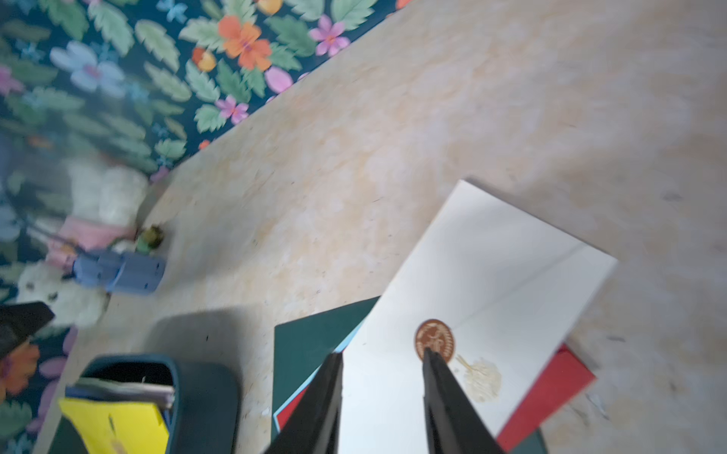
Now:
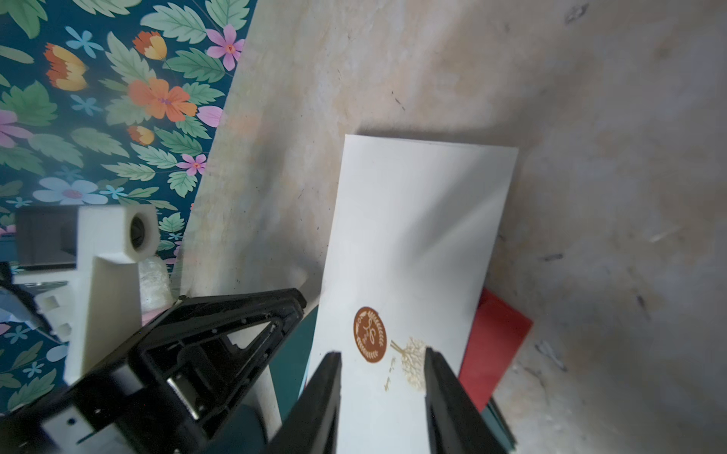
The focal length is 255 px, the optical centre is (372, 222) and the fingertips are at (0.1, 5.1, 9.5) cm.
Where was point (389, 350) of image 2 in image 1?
[454, 362]
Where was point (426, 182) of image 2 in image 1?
[530, 249]
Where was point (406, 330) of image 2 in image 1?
[477, 351]
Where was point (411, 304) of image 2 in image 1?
[491, 334]
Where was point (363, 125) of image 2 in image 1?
[472, 178]
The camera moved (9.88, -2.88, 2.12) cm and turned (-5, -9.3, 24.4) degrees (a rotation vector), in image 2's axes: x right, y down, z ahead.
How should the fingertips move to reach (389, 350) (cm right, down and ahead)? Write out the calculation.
Same point in image 1: (454, 362)
Lens distortion: small
Without the rotation = (454, 362) rotated by (5, 9.3, -24.4) degrees = (547, 289)
Parallax in x = 547 - 389 = 158 px
Pixels from centre = 547 - 372 = 175 px
Depth = (focal length * move right - pixels from centre * move ahead) / parallax = (255 * 9.88 - 175 * 2.12) / 158 = (2519.4 - 371) / 158 = 2148.4 / 158 = 13.6 cm
Right of the camera ≈ 0.9 cm
Down from the camera ≈ 6.4 cm
From the fingertips = (right, down, depth) - fingertips = (0.9, 6.4, 13.6) - (0.1, 5.1, 9.5) = (0.8, 1.3, 4.1) cm
Between the fingers? no
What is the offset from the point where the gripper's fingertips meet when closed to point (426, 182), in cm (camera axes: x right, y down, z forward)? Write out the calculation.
Same point in image 1: (530, 249)
Lens distortion: small
Without the rotation = (530, 249) rotated by (5, 9.3, -24.4) degrees = (586, 143)
Parallax in x = 586 - 426 = 160 px
Pixels from centre = 586 - 372 = 214 px
Depth = (focal length * move right - pixels from centre * move ahead) / parallax = (255 * 9.88 - 214 * 2.12) / 160 = (2519.4 - 453.68) / 160 = 2065.72 / 160 = 12.9 cm
Right of the camera ≈ 2.7 cm
Down from the camera ≈ -1.8 cm
From the fingertips = (right, down, depth) - fingertips = (2.7, -1.8, 12.9) - (0.1, 5.1, 9.5) = (2.6, -6.9, 3.4) cm
Between the fingers? no
